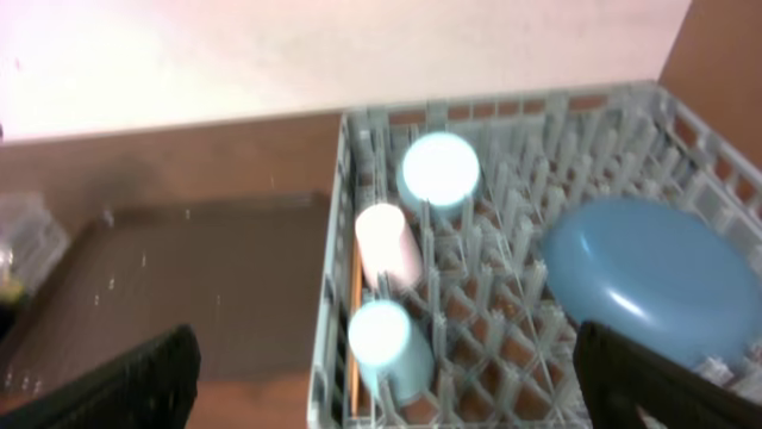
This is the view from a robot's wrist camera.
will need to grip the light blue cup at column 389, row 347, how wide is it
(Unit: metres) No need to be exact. about 0.06 metres
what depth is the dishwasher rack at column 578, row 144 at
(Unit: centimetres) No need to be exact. about 60 centimetres
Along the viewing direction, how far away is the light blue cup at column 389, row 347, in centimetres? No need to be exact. about 32 centimetres
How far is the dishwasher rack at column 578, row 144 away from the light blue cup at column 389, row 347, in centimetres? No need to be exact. about 47 centimetres
